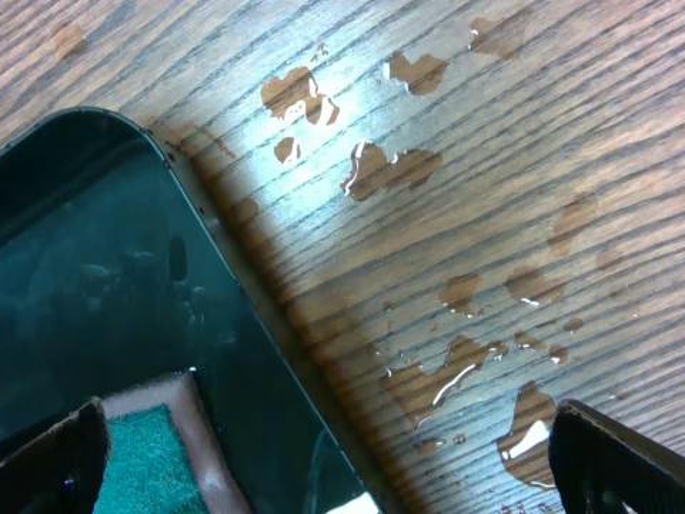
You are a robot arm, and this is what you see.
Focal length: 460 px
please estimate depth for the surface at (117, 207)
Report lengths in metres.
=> Around 0.169 m.
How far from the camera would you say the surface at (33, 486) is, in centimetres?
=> Around 7.1 cm.
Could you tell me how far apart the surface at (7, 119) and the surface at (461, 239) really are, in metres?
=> Around 0.173 m.
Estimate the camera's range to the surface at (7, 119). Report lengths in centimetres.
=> Around 16.7 cm.
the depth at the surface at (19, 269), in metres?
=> Around 0.175 m.
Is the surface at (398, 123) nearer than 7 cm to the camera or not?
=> No.
